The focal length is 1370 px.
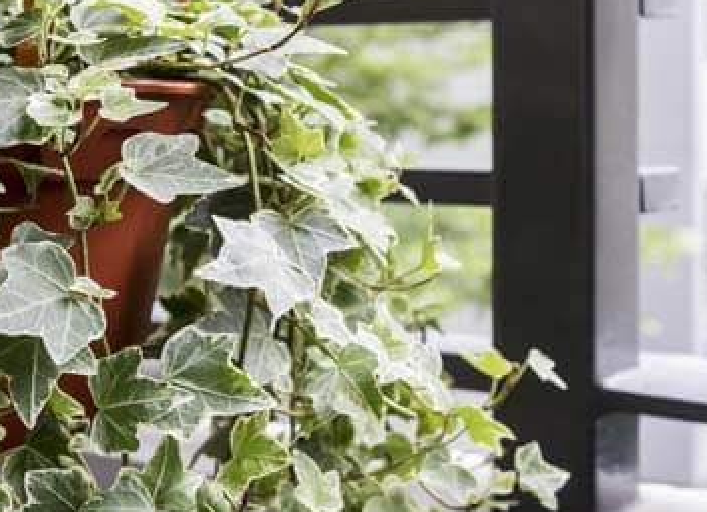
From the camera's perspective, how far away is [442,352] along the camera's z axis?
976 millimetres

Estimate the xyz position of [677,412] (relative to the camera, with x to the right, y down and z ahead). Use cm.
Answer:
(21, 10, 88)

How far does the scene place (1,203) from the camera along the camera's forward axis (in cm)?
64

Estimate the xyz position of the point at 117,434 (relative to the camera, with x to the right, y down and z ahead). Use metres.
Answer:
(-0.10, 0.07, 0.57)

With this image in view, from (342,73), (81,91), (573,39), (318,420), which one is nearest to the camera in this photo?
(81,91)

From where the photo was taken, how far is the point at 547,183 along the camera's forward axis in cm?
90

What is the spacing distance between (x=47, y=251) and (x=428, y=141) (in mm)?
5669

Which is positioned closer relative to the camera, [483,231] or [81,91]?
[81,91]

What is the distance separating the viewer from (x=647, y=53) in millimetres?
6232

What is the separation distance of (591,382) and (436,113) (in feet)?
17.2

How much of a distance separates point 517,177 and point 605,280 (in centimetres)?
9

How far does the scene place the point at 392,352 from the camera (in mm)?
695

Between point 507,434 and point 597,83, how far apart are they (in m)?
0.27

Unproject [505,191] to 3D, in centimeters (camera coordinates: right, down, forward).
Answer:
(10, -4, 92)

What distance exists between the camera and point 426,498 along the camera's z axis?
986 mm

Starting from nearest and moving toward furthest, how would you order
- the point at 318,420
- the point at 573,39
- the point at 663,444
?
1. the point at 318,420
2. the point at 573,39
3. the point at 663,444

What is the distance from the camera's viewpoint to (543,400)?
917 millimetres

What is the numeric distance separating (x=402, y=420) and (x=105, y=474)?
0.34 meters

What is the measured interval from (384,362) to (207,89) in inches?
6.2

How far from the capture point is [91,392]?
0.61 metres

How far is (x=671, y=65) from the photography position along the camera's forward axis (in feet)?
21.6

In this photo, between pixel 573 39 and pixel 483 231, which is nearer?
pixel 573 39

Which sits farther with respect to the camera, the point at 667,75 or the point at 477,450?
the point at 667,75
